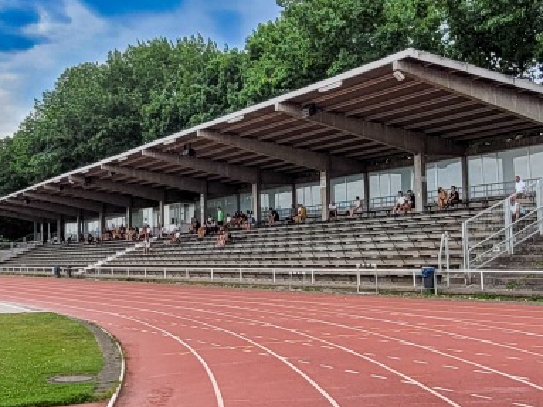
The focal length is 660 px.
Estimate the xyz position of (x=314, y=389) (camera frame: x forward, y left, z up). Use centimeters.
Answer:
(778, -49, -217)

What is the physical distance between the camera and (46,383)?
7953 mm

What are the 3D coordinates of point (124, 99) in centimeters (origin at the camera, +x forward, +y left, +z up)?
(5733, 1287, 904)

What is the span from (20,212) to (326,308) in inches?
2103

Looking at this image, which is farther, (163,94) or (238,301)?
(163,94)

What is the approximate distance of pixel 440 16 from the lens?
28.7m

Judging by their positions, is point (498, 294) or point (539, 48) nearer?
point (498, 294)

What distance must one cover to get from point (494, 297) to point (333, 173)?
1603 cm

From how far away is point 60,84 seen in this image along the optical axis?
6916 centimetres

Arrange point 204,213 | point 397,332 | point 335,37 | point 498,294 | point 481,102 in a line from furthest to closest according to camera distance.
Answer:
1. point 204,213
2. point 335,37
3. point 481,102
4. point 498,294
5. point 397,332

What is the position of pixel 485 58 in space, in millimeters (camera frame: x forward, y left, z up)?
(30560, -9535, 6463)

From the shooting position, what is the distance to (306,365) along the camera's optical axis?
9307mm

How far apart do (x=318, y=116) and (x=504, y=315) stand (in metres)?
12.2

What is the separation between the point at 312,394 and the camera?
7.49m

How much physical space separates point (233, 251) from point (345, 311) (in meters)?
15.5

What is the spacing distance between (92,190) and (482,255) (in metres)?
34.7

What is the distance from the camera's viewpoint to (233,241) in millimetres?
33489

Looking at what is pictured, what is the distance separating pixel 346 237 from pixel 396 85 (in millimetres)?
7051

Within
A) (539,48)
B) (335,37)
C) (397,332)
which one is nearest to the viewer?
(397,332)

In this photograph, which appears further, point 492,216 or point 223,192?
point 223,192

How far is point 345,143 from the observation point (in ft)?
98.2

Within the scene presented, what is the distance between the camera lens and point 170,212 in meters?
47.0

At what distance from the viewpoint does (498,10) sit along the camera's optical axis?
27228mm
